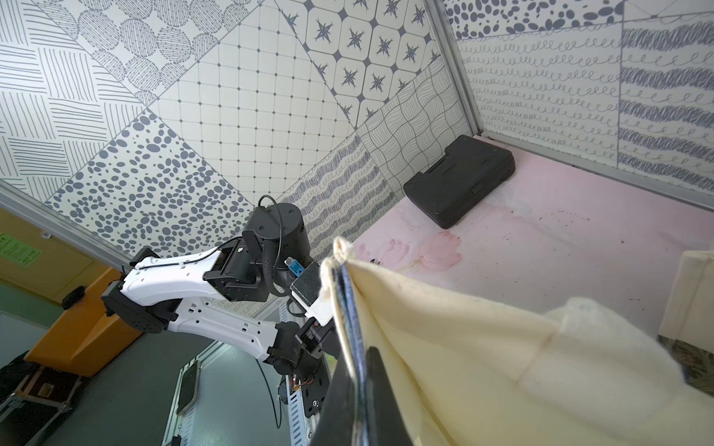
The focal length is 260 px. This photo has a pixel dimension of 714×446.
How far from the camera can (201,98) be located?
0.574 meters

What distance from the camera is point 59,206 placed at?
584 mm

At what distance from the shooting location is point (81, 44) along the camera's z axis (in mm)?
475

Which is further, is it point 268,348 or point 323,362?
point 323,362

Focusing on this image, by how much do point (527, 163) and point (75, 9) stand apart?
983 mm

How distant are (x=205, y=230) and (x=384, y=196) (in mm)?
546

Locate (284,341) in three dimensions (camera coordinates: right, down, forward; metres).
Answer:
(-0.159, 0.241, 0.569)

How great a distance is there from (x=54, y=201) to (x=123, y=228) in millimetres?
131

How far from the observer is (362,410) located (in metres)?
0.073

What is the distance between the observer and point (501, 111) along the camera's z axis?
27.87 inches

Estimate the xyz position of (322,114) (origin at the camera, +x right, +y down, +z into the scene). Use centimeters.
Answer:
(-9.1, -27.1, 67.7)

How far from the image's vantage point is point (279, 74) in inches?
23.72

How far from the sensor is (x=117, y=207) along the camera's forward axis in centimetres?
62.2

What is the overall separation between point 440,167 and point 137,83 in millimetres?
728

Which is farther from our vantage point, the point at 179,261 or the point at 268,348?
the point at 268,348

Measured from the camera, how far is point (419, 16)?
2.137 ft

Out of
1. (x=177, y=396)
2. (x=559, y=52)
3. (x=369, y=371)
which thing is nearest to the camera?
(x=369, y=371)

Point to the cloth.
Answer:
[449, 350]
